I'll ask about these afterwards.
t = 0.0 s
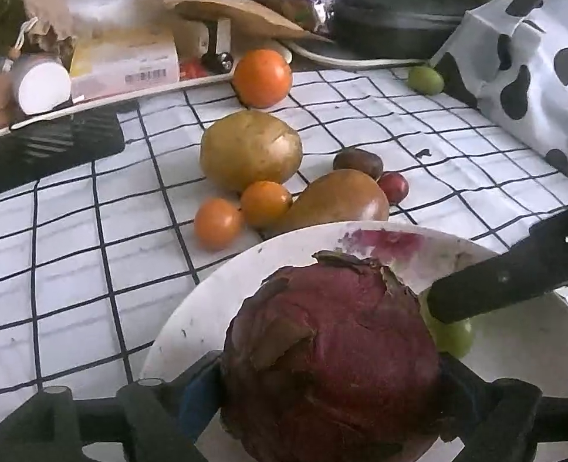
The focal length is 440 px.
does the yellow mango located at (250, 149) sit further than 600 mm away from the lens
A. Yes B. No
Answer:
B.
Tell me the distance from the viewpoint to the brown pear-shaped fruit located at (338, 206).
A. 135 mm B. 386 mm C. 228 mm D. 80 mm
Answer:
C.
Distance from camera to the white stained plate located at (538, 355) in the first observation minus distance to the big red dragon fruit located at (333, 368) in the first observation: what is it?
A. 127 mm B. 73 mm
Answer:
B.
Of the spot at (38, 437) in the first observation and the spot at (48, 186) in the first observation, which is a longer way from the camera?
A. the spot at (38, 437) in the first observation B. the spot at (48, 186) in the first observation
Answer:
B.
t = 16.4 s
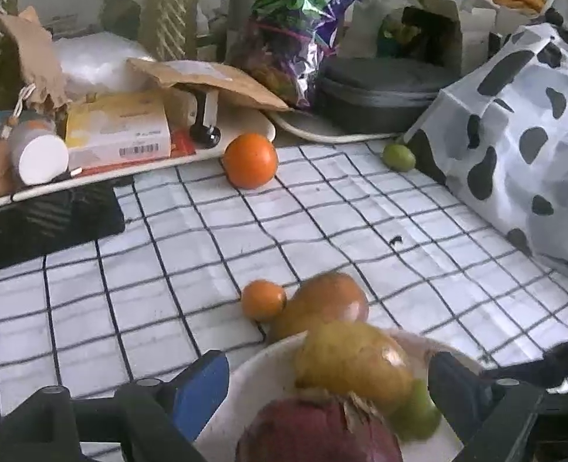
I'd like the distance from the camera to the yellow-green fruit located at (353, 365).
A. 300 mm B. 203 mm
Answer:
B.
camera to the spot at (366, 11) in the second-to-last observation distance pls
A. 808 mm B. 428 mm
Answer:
B.
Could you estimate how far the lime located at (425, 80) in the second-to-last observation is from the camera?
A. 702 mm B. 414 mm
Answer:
B.
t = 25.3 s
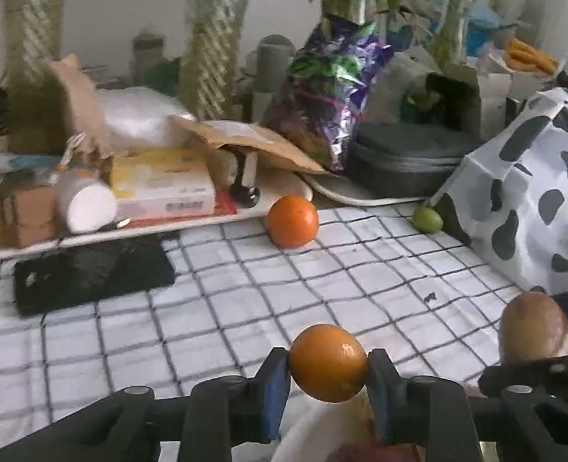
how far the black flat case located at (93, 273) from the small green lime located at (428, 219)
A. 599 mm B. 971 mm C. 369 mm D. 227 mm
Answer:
C.
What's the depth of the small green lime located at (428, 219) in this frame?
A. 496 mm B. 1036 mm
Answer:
A.
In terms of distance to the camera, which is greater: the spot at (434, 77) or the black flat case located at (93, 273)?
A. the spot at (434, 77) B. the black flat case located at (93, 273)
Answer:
A.
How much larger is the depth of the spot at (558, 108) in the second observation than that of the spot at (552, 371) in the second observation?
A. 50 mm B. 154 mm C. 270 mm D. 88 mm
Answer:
C.
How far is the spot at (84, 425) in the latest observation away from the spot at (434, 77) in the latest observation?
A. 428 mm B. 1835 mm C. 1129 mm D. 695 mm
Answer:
D.
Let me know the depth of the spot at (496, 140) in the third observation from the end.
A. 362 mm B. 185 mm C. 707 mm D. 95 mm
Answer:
A.
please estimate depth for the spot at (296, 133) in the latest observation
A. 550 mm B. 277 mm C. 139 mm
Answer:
A.
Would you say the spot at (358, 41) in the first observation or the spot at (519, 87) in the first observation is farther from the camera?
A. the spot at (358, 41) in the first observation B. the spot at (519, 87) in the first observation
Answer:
A.
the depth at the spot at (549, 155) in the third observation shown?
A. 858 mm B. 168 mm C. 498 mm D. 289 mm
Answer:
C.
